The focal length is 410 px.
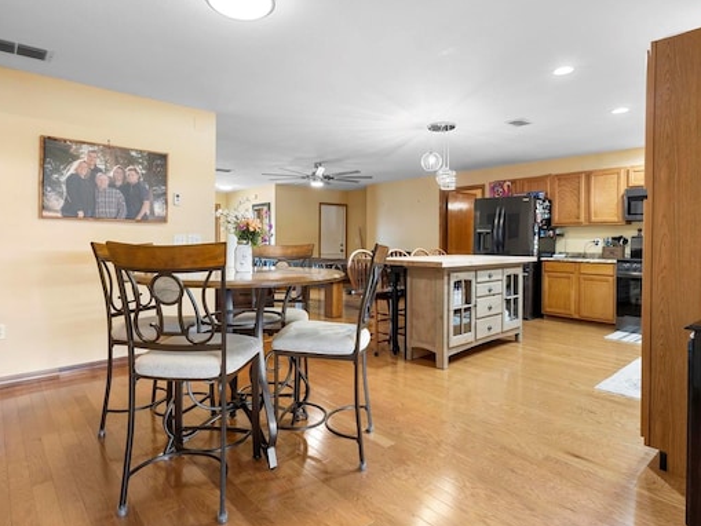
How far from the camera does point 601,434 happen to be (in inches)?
91.4

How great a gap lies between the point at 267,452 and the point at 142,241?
8.01 ft

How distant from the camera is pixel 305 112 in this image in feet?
13.2

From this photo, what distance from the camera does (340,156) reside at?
614cm

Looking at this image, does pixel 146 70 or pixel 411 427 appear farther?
pixel 146 70

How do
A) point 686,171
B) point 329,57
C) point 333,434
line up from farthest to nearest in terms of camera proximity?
1. point 329,57
2. point 333,434
3. point 686,171

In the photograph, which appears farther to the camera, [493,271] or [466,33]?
[493,271]

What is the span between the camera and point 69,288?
3.22m

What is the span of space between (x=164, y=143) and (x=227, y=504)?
10.3ft

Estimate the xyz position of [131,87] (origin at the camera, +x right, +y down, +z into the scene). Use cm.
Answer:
(-182, -146, 332)

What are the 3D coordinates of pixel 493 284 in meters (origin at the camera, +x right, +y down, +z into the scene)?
(1.37, 0.20, 3.97)

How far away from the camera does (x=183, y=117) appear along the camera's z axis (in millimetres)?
3815

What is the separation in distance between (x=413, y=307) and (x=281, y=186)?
19.7 feet

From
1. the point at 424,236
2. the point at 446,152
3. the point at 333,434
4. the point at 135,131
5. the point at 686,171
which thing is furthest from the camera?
the point at 424,236

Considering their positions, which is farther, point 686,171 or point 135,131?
point 135,131

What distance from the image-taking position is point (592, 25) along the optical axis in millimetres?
2436

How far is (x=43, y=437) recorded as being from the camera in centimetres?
220

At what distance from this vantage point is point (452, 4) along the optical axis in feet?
7.25

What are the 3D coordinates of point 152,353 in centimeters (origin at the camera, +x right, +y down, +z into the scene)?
(-82, 37, 168)

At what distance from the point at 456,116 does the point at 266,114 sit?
193 centimetres

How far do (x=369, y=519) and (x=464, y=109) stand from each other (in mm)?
3554

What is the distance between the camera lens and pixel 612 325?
5.33m

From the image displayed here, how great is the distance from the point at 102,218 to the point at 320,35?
230 cm
